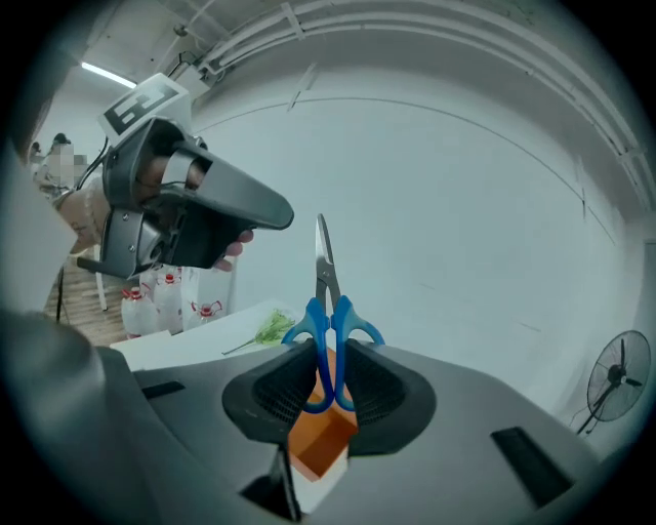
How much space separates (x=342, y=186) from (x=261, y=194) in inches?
31.90

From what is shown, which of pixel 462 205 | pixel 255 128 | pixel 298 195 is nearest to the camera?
pixel 462 205

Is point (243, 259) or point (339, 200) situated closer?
point (339, 200)

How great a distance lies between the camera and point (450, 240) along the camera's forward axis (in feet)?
2.11

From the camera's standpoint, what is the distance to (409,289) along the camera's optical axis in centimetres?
70.9

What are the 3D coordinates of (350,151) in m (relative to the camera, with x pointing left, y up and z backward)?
(-0.115, 0.649, -0.782)

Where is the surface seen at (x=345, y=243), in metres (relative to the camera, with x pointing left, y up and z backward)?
(-0.082, 0.101, -0.805)

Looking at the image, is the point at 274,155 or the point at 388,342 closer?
the point at 388,342

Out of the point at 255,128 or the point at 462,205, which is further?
the point at 255,128

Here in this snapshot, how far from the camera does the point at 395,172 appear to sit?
718 mm

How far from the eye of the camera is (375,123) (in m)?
0.73

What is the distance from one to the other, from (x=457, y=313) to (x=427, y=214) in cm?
51.8

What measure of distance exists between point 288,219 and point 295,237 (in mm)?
805

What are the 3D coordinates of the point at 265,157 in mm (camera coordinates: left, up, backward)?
(472, 775, -961)

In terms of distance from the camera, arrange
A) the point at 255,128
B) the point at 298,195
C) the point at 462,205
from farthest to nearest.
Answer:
1. the point at 255,128
2. the point at 298,195
3. the point at 462,205

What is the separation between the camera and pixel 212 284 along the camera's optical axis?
872 millimetres

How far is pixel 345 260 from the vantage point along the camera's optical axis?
807 millimetres

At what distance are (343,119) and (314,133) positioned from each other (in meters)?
0.22

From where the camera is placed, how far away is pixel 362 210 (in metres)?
0.78

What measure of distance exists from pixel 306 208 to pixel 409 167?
61.2 centimetres

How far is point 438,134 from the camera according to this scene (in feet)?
2.05

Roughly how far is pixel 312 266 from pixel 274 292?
31.7cm

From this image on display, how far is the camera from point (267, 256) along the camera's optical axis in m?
0.95
